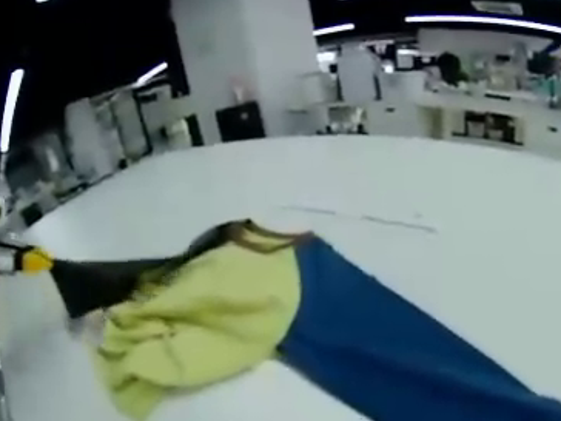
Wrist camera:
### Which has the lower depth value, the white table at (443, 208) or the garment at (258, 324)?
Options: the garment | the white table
the garment

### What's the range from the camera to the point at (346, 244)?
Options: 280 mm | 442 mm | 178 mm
442 mm

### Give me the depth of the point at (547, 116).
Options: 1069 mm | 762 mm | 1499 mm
1499 mm

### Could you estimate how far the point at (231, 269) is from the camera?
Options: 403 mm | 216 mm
403 mm

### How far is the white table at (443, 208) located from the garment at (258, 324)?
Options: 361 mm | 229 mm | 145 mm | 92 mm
361 mm

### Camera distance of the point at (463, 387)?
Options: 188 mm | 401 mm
188 mm

